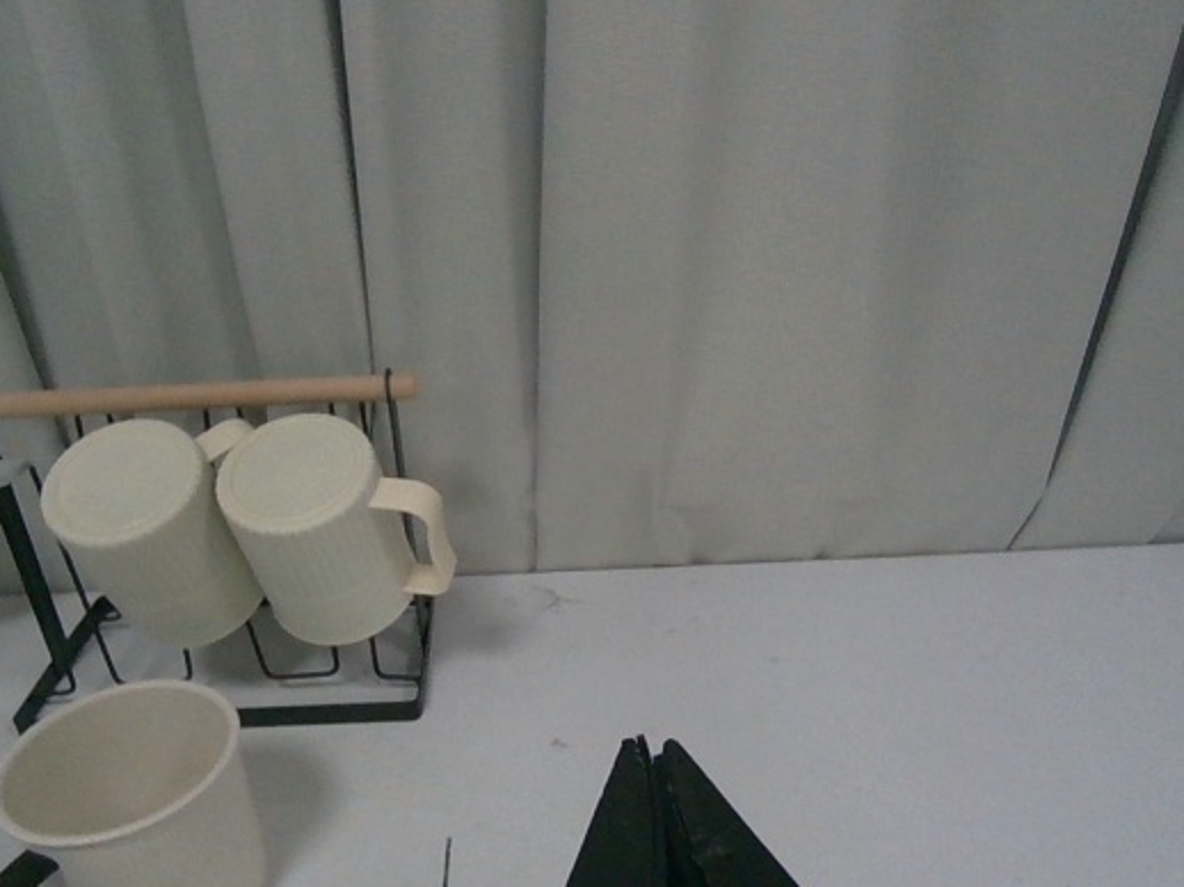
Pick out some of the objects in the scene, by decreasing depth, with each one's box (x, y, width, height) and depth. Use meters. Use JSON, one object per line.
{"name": "glossy white mug", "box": [215, 414, 240, 231], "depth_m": 0.413}
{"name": "glossy white mug", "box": [41, 418, 222, 229], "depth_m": 0.412}

